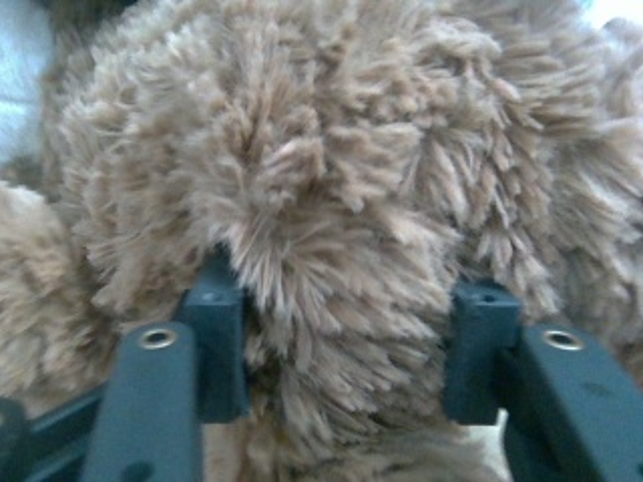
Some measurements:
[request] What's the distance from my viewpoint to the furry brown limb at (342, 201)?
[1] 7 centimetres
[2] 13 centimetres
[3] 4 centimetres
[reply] [1]
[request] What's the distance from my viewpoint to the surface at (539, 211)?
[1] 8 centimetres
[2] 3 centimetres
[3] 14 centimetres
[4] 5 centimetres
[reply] [1]
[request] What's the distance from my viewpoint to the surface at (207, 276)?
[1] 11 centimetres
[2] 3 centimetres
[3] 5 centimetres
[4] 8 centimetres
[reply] [4]
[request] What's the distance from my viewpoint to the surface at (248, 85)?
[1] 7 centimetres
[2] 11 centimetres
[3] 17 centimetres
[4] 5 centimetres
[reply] [1]
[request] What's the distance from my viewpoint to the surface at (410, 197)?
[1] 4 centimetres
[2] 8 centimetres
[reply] [2]
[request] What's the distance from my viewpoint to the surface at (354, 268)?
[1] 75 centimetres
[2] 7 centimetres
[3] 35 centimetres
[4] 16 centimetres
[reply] [2]
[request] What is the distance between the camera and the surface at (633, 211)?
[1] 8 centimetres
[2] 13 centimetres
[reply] [1]
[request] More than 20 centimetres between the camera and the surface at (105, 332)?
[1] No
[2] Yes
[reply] [1]
